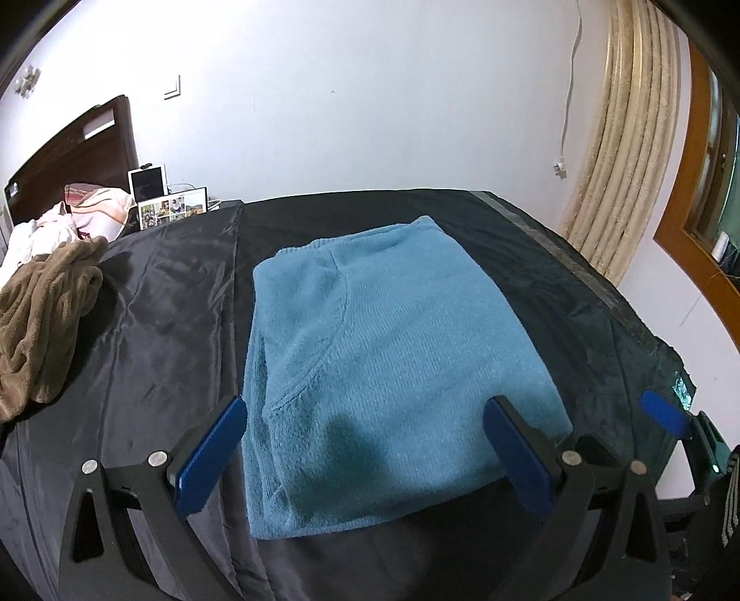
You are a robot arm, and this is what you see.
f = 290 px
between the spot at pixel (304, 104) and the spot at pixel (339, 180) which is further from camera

The spot at pixel (339, 180).

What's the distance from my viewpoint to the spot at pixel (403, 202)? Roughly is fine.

Approximately 51cm.

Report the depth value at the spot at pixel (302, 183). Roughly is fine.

Approximately 94cm.

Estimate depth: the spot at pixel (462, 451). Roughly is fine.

Approximately 13cm.

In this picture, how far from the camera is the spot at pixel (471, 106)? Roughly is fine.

Approximately 73cm.

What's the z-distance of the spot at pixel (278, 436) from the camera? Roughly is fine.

Approximately 13cm.

